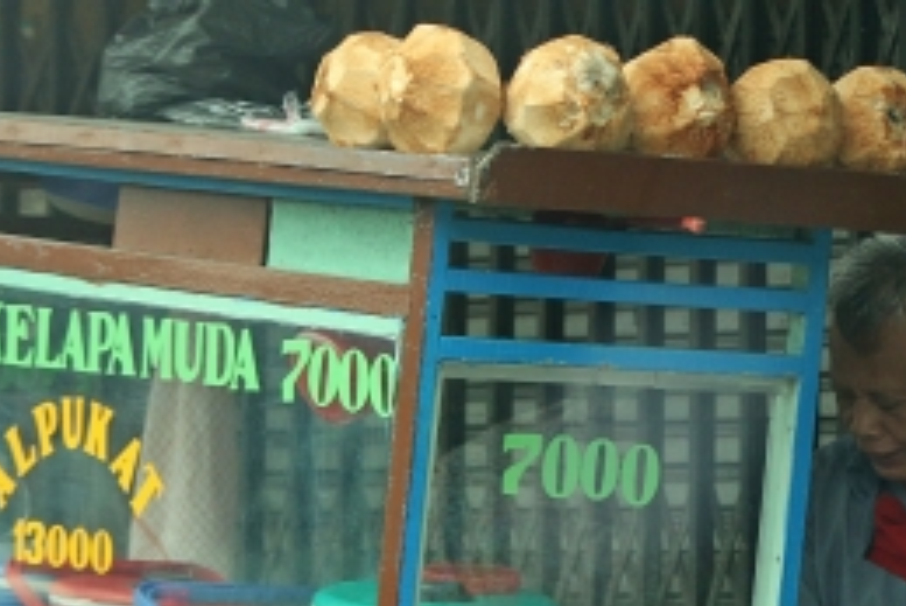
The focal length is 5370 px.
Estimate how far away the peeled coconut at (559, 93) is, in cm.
572.9
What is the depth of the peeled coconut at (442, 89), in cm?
575.2
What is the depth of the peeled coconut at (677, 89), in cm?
590.6
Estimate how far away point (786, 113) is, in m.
6.053
